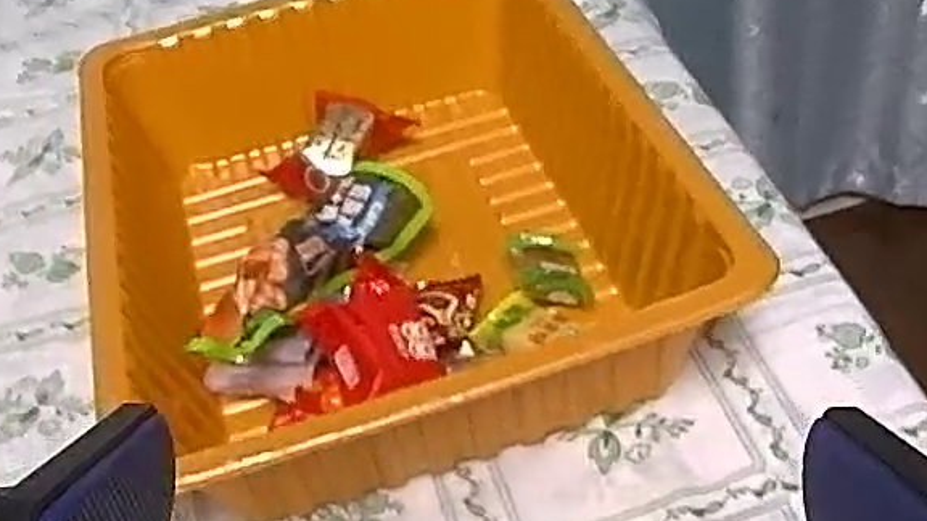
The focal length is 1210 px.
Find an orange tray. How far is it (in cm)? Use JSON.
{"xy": [541, 131], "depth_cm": 52.7}
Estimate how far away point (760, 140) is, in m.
1.309
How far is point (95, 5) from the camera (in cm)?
70.2
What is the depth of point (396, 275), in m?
0.483
